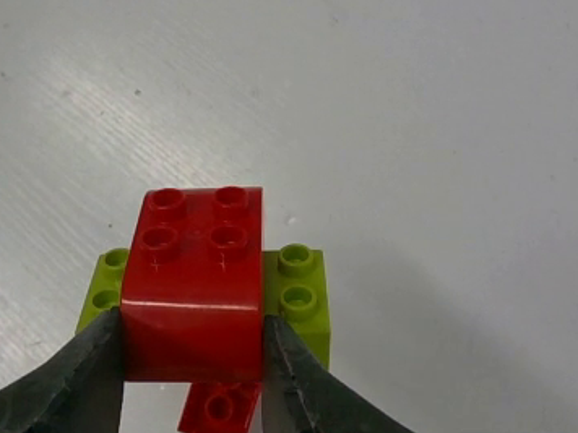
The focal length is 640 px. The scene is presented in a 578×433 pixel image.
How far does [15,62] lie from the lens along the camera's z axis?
34.5 centimetres

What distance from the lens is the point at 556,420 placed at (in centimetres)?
31.4

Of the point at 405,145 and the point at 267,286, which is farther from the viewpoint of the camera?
the point at 405,145

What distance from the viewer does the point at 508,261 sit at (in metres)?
0.329

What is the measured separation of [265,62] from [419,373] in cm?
18.0

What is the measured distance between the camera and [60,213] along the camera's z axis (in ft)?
1.076

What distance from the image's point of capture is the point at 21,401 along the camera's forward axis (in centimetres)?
8.6

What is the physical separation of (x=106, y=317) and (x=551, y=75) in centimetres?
29.4

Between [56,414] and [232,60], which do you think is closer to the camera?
[56,414]

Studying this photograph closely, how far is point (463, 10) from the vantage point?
0.357 m

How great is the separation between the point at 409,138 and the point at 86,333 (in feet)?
0.818

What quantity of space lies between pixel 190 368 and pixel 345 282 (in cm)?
19.0

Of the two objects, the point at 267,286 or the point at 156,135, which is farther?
the point at 156,135

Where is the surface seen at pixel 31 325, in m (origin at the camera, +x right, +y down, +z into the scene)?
(-0.133, 0.056, 0.315)

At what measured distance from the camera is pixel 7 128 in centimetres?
33.7

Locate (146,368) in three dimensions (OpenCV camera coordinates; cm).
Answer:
(-3.2, 3.5, 14.1)

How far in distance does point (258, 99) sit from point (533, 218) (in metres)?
0.152

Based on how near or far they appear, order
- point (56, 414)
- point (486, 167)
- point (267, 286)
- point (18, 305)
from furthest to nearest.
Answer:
point (486, 167), point (18, 305), point (267, 286), point (56, 414)

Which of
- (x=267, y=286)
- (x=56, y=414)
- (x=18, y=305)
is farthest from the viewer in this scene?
(x=18, y=305)

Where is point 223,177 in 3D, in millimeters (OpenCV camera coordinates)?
(-35, -20, 334)

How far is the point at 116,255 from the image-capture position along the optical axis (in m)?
0.171

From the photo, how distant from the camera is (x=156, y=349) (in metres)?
0.139

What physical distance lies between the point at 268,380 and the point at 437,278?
222mm
